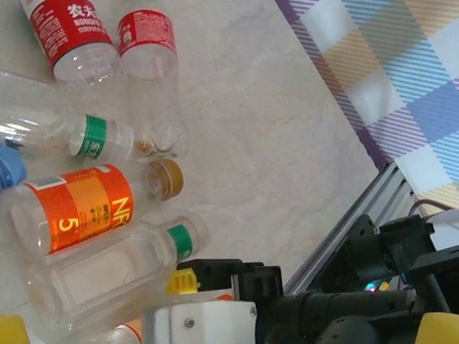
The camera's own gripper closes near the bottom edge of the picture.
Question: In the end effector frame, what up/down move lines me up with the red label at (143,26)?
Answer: up 47 mm

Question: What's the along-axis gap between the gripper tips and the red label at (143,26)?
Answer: 372 mm

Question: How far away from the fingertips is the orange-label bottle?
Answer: 228 mm

